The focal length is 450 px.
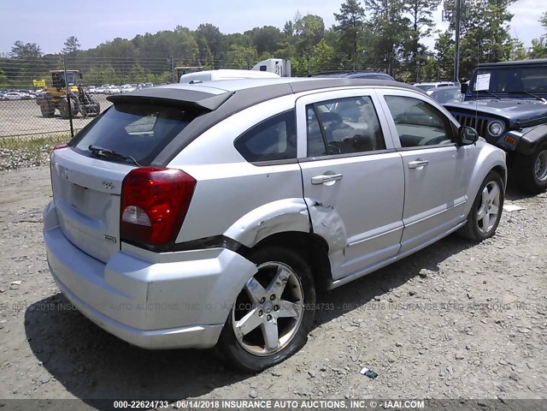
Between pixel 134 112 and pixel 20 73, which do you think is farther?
pixel 20 73

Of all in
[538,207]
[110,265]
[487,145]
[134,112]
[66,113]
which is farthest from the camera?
[66,113]

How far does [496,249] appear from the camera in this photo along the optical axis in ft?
15.7

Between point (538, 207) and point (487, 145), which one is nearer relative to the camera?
point (487, 145)

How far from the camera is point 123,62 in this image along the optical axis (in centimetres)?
1631

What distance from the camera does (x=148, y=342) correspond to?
92.4 inches

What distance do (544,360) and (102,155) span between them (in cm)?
305

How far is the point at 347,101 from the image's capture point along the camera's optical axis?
330cm

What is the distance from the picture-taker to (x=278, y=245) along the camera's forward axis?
2.76 m

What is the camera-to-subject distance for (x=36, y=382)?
268 centimetres

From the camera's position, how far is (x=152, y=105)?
284 centimetres

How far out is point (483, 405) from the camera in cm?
252

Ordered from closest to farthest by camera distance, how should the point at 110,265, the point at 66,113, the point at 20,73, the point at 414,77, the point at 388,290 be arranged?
the point at 110,265, the point at 388,290, the point at 20,73, the point at 66,113, the point at 414,77

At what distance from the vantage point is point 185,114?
261 centimetres

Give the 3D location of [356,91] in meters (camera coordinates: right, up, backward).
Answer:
(0.62, 0.85, -3.38)

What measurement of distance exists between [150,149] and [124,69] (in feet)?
51.3

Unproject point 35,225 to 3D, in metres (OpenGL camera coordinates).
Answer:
(-2.82, -0.24, -5.37)

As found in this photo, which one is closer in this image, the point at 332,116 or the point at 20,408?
the point at 20,408

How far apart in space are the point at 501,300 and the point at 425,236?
779mm

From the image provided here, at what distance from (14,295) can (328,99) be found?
2.96 metres

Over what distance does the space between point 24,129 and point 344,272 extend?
17811 millimetres

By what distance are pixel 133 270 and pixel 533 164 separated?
21.2 ft

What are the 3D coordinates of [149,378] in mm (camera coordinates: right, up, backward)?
(-743, -1036, -2727)
